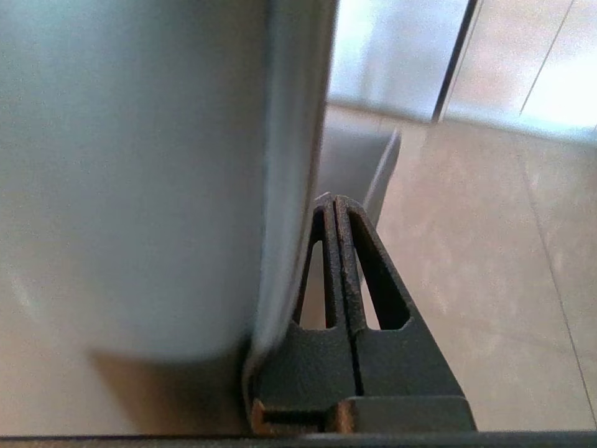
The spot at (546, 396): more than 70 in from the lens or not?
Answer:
no
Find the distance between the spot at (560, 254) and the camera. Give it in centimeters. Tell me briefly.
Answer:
The z-distance from the camera to the spot at (560, 254) is 109.0 cm.
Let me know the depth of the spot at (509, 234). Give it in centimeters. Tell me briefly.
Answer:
From the lens, the spot at (509, 234) is about 113.4 cm away.
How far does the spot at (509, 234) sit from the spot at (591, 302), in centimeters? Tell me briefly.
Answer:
The spot at (591, 302) and the spot at (509, 234) sit about 26.1 cm from each other.
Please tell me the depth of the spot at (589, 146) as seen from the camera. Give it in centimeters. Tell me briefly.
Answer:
Measured from the camera, the spot at (589, 146) is 153.7 cm away.
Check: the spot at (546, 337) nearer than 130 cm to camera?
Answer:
yes
